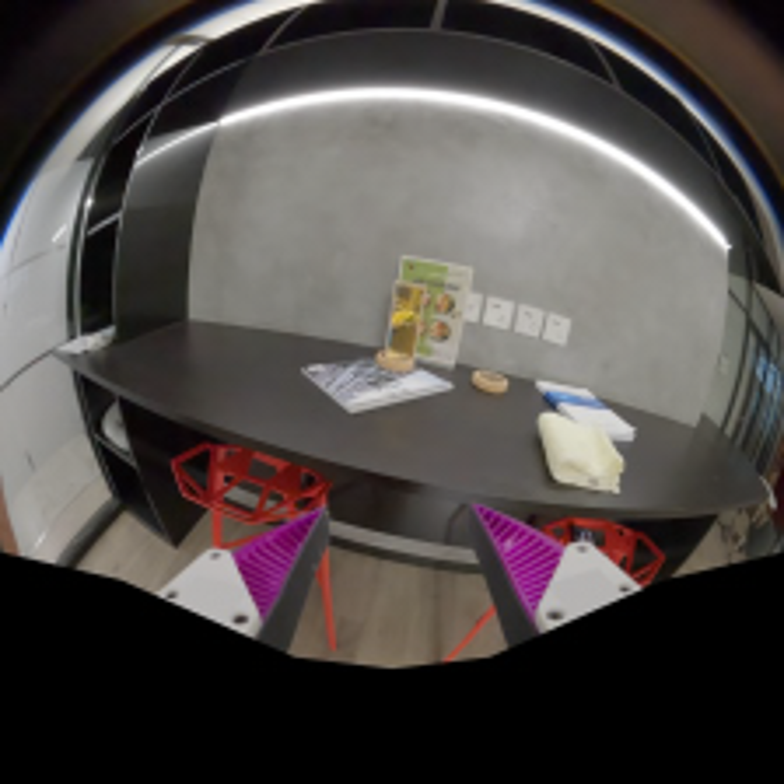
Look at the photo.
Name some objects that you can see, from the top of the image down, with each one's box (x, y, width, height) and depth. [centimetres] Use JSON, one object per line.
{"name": "green and white sign", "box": [399, 256, 73, 112], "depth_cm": 83.9}
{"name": "white wall socket", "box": [462, 290, 21, 32], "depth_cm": 89.6}
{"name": "white wall socket", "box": [483, 298, 31, 31], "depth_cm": 88.9}
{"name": "white wall socket", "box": [514, 304, 28, 32], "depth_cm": 87.8}
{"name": "white wall socket", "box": [542, 312, 28, 34], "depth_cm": 86.7}
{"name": "round wooden coaster", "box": [374, 350, 42, 21], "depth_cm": 78.3}
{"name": "magazine", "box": [301, 357, 151, 56], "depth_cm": 67.3}
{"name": "round wooden coaster", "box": [472, 371, 36, 25], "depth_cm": 78.1}
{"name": "blue and white book", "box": [536, 382, 101, 59], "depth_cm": 75.6}
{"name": "cream cloth", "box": [539, 413, 84, 81], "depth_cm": 48.0}
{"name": "red metal chair", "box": [542, 518, 123, 66], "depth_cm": 66.7}

